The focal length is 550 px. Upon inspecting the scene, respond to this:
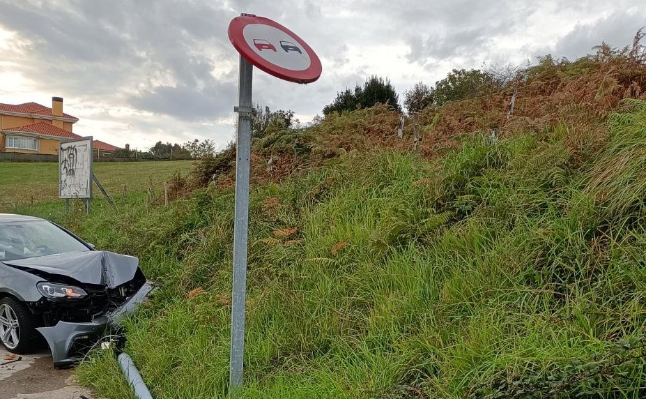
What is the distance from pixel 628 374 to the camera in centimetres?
247

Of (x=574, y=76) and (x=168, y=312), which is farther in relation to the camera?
(x=574, y=76)

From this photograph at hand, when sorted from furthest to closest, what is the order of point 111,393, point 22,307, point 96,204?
point 96,204 > point 22,307 > point 111,393

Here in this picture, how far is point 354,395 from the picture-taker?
3206 millimetres

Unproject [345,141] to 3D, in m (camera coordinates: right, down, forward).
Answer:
(0.36, -0.95, 9.04)

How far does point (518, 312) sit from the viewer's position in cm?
345

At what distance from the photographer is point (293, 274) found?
537 cm

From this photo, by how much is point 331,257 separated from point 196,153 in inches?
424

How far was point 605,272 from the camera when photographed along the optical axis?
3447 mm

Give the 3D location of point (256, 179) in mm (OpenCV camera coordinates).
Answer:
(-1159, -345, 9567)

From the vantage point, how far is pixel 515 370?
275 cm

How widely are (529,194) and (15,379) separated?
203 inches

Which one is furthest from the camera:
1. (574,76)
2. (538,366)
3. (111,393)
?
(574,76)

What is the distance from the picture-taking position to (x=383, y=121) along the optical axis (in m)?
10.5

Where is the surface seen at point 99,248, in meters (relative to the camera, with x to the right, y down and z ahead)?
(-4.36, 0.96, 10.52)

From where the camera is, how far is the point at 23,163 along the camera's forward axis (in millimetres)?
44107

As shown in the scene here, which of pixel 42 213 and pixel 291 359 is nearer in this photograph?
pixel 291 359

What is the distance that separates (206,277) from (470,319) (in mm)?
4175

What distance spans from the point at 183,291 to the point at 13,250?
2.18m

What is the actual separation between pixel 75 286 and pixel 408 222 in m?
3.68

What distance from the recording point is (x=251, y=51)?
3.50 meters

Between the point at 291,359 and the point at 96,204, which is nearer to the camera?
the point at 291,359

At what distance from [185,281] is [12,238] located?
231cm
